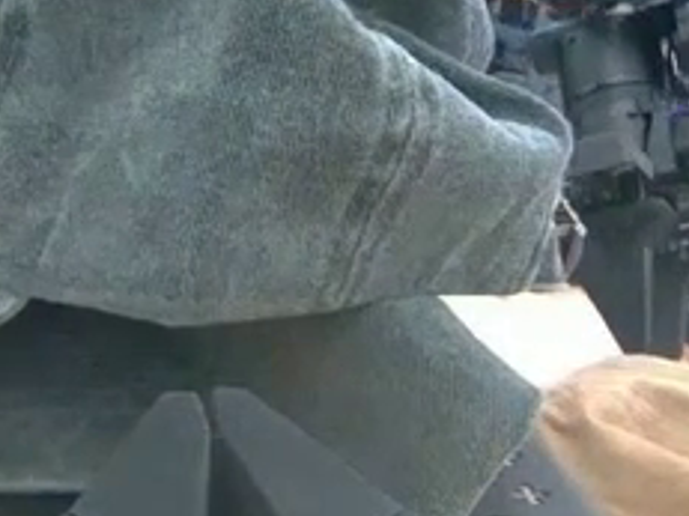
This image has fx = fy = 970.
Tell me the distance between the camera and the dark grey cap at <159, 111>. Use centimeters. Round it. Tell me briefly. About 16 cm from the camera.
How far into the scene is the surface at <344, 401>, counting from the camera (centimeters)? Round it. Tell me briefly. About 19 cm.
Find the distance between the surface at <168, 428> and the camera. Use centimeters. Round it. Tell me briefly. I'd estimate 9 cm.
